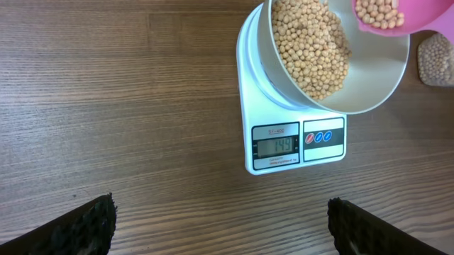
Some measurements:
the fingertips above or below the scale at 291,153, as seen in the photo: Below.
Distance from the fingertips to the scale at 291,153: 21.7 centimeters.
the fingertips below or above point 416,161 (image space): Below.
